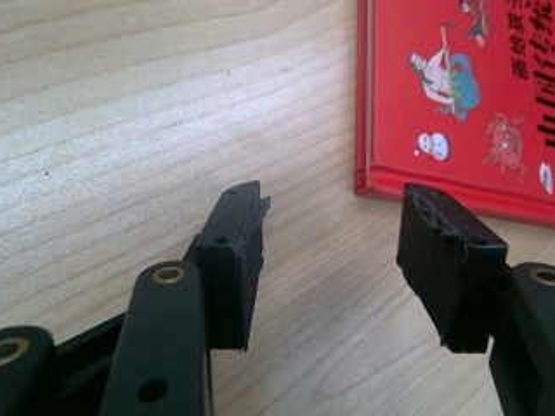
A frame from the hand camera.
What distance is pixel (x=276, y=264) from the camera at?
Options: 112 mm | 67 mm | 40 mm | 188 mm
112 mm
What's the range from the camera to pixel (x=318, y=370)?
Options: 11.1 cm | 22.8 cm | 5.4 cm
11.1 cm
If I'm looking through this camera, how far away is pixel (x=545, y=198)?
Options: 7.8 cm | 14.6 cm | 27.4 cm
14.6 cm
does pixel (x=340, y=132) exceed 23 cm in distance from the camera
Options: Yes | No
No
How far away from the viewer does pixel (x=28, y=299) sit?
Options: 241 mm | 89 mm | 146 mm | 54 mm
89 mm
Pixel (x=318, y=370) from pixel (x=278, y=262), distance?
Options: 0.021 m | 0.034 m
0.034 m
